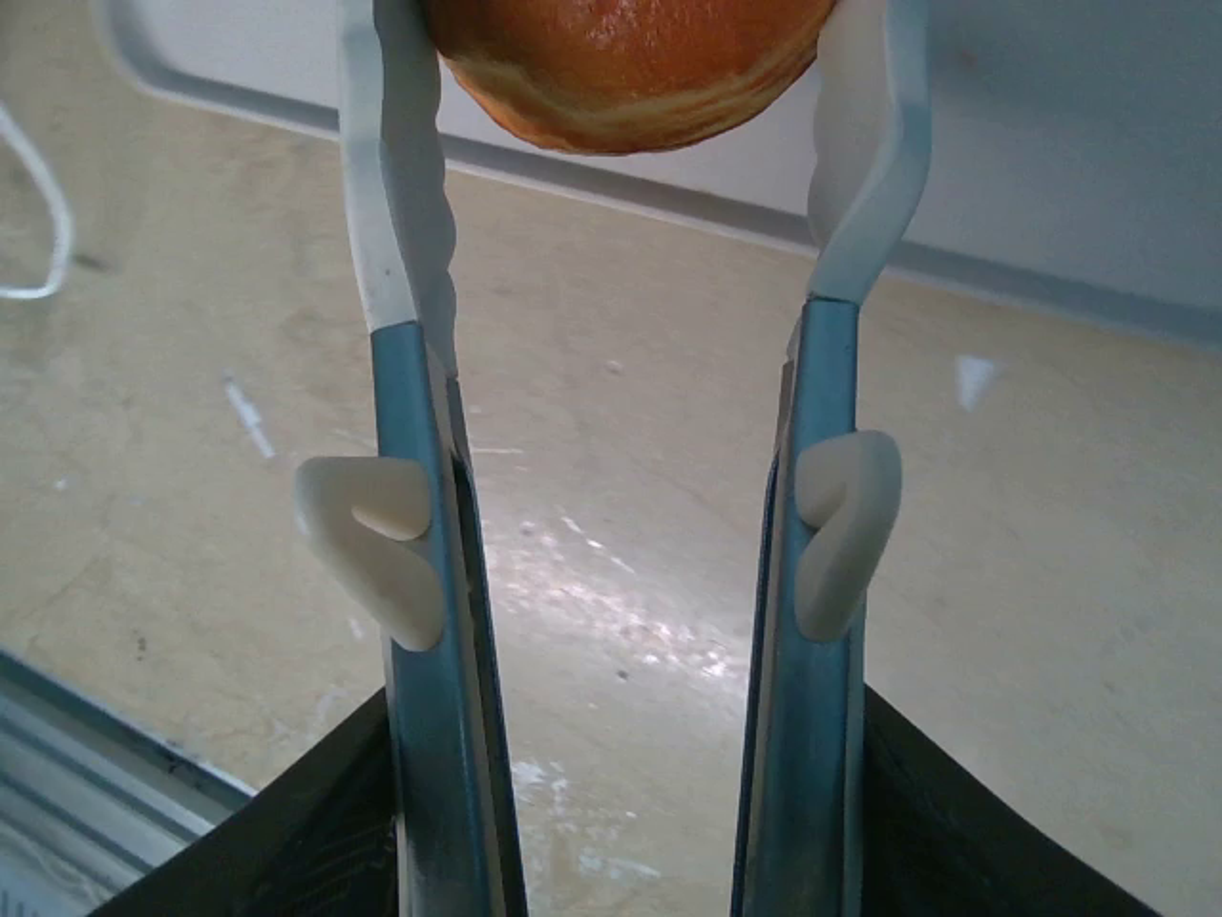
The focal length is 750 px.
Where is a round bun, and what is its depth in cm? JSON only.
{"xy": [575, 75], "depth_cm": 11.6}
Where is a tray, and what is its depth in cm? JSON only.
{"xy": [1075, 190], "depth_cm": 17.7}
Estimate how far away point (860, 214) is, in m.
0.088
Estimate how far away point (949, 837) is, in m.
0.061
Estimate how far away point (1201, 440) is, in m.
0.177
